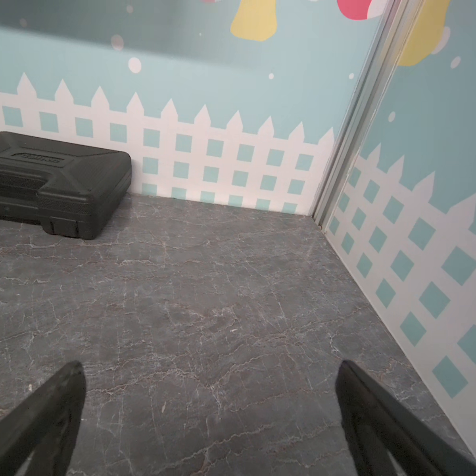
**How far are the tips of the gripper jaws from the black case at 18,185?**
393 millimetres

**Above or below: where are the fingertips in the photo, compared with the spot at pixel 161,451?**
above

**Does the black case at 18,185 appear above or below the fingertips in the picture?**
above

